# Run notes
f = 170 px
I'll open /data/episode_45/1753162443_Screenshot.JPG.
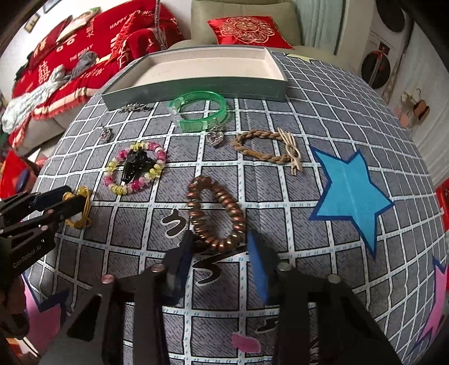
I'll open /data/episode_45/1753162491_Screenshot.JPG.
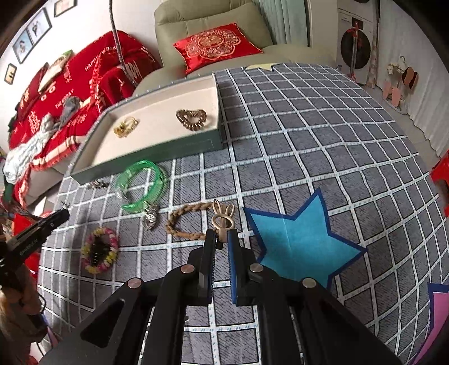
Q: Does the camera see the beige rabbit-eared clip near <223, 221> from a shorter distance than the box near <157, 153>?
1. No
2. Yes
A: 2. Yes
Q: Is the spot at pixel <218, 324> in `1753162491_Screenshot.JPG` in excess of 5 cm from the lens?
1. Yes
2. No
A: 1. Yes
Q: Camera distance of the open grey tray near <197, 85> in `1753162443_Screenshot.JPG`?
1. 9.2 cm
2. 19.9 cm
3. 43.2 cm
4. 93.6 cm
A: 2. 19.9 cm
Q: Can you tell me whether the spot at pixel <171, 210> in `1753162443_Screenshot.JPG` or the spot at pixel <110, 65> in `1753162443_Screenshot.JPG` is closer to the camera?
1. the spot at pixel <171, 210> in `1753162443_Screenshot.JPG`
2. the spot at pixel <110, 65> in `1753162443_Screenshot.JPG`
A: 1. the spot at pixel <171, 210> in `1753162443_Screenshot.JPG`
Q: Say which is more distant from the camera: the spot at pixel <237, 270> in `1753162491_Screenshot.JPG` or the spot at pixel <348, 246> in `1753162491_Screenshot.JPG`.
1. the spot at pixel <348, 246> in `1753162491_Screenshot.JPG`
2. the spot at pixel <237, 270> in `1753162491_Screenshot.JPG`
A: 1. the spot at pixel <348, 246> in `1753162491_Screenshot.JPG`
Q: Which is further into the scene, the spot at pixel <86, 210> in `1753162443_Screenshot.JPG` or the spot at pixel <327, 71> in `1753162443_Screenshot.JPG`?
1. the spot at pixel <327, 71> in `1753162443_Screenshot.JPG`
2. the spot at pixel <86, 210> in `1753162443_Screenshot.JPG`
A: 1. the spot at pixel <327, 71> in `1753162443_Screenshot.JPG`
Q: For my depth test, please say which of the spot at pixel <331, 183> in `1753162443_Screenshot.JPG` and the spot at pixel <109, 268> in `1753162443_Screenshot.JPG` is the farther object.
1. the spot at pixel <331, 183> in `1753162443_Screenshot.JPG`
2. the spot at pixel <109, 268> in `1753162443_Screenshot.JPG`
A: 1. the spot at pixel <331, 183> in `1753162443_Screenshot.JPG`
